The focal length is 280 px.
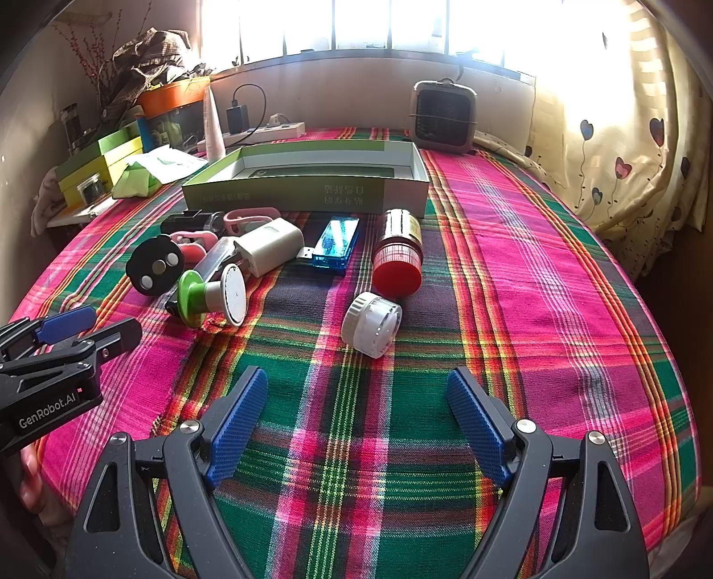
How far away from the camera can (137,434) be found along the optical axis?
92mm

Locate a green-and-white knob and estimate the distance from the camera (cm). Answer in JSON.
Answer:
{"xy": [210, 296], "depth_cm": 12.9}

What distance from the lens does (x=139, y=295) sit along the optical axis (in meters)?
0.164

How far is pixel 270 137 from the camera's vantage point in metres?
0.496

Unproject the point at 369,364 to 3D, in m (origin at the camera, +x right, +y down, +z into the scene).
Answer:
(0.007, 0.031, 0.128)

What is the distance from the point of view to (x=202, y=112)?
1.922 feet

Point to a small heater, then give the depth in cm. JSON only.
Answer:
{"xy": [444, 116], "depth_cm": 37.7}

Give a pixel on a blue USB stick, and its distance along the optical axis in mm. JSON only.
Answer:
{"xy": [334, 245], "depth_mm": 175}

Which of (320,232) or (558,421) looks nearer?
(558,421)

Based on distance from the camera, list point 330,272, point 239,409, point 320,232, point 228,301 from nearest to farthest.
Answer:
point 239,409 < point 228,301 < point 330,272 < point 320,232

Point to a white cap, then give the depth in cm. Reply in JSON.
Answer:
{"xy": [372, 323], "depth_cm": 11.7}

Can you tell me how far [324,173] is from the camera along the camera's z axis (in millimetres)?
309

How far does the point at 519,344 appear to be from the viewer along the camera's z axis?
13.4 cm

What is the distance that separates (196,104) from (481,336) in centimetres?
87.8

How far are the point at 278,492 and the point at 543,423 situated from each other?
12.3 centimetres

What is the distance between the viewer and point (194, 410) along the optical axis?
0.107m

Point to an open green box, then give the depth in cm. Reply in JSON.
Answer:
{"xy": [308, 189], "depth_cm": 22.2}

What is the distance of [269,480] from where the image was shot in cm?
8.8

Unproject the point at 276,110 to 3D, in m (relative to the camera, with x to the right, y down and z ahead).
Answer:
(-0.213, -0.515, 0.598)

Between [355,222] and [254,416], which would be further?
[355,222]

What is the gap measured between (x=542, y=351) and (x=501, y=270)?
0.073 meters

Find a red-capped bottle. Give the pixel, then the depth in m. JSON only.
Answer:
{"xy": [397, 256], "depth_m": 0.142}

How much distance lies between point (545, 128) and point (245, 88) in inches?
31.00
